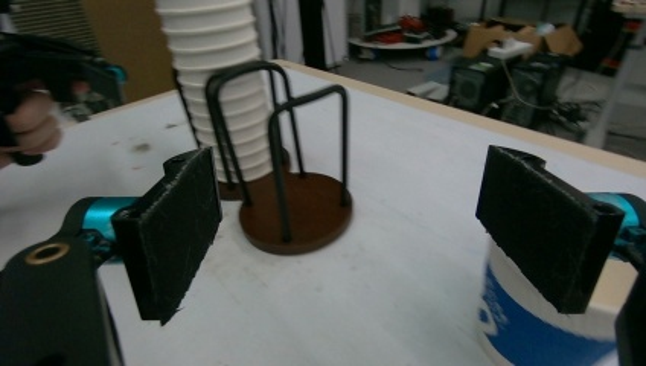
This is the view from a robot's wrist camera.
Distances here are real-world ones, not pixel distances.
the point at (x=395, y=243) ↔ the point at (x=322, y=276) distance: 69 millimetres
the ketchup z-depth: not visible
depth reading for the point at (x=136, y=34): 1632 millimetres
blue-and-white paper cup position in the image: (x=532, y=327)
